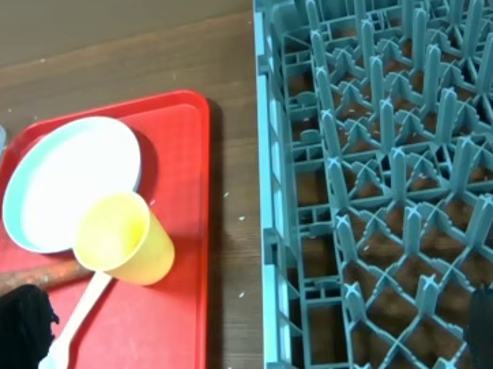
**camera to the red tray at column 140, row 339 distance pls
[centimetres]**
Roughly 42.0 centimetres.

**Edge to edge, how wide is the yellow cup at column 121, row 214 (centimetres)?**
Roughly 9.5 centimetres.

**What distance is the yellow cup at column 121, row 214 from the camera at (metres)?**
Roughly 0.416 metres.

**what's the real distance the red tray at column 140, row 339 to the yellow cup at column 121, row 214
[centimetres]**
Roughly 12.2 centimetres.

